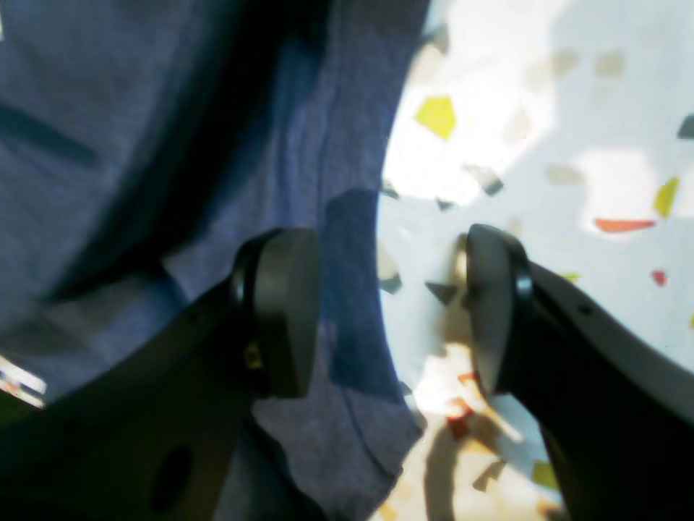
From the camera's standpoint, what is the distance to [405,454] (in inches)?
5.21

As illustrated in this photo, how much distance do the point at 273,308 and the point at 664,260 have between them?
0.319ft

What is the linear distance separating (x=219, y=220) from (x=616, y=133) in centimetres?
11.2

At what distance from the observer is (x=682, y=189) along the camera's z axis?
0.089 m

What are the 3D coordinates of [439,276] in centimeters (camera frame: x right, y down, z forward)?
(2.8, 0.5, 11.6)

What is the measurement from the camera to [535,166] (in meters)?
0.100

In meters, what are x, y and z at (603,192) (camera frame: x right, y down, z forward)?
(0.066, -0.018, 0.095)

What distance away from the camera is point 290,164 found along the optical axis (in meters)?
0.123

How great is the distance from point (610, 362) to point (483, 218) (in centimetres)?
5.8

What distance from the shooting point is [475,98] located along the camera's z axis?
10.3cm

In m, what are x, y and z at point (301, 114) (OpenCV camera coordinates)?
(-0.013, -0.044, 0.123)

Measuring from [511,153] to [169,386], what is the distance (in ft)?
0.307

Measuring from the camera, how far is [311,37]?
0.384 ft

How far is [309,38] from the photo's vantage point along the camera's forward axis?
0.117 m

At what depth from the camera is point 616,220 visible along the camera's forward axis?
96mm

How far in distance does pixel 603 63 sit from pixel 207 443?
4.78 inches

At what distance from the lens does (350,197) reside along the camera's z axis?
0.396ft

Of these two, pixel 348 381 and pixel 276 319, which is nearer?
pixel 276 319

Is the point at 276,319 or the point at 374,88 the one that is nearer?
the point at 276,319
